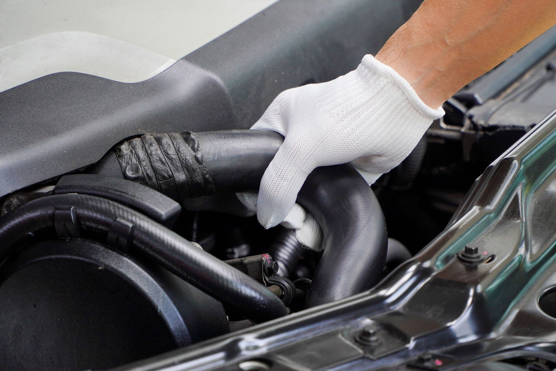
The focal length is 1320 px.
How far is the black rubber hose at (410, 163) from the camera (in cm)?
105.0
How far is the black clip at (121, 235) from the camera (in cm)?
74.9
